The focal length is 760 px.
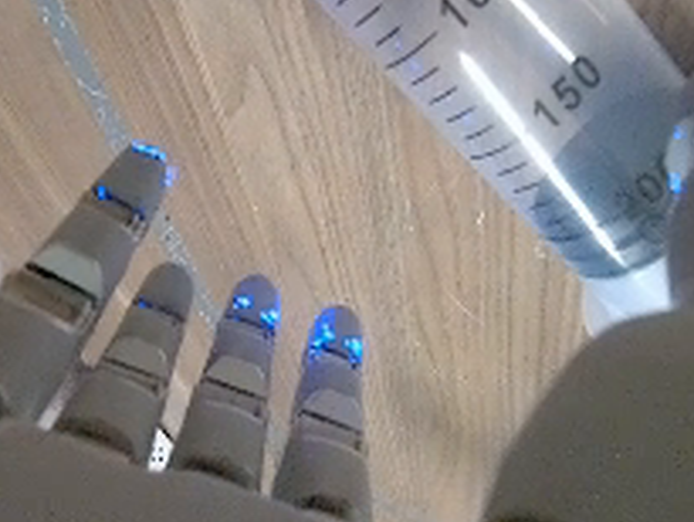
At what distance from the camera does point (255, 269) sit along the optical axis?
412mm

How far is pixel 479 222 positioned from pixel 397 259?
5.5 centimetres

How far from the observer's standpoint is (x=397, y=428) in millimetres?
497

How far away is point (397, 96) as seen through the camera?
25.9 centimetres

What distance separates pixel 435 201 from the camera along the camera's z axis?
11.56 inches

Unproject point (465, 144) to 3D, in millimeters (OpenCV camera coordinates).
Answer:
(28, -26, 189)

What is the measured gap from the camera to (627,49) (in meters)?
0.173

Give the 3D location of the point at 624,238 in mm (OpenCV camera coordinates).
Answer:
(67, -5, 192)

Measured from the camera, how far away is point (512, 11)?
16.6 centimetres

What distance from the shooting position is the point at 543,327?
32.5 centimetres

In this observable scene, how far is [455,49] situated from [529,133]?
1.02 inches

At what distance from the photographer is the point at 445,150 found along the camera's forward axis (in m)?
0.268

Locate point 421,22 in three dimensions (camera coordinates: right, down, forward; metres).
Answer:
(0.015, -0.047, 0.168)

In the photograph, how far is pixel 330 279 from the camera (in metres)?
0.381
